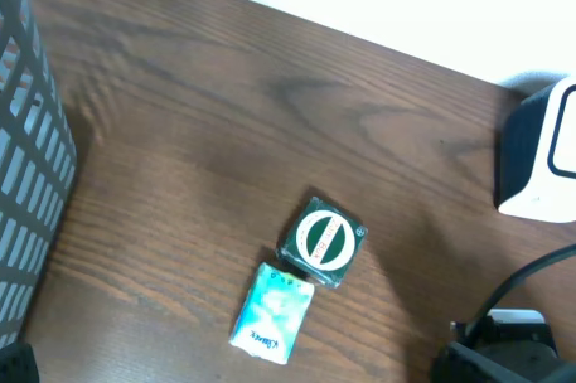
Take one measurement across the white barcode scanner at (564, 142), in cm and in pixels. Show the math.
Actual size ~ 14.5 cm
Endpoints: (555, 222), (572, 77)
Apparent size = sqrt((572 - 555)**2 + (222 - 77)**2) = 146 px
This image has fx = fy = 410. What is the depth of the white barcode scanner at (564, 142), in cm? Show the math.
Depth = focal length * actual size / apparent size = 410 * 14.5 / 146 = 40.7 cm
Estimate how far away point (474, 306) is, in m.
0.406
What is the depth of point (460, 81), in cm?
46.6
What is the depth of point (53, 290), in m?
0.368
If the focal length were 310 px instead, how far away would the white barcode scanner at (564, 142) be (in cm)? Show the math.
Depth = focal length * actual size / apparent size = 310 * 14.5 / 146 = 30.8 cm
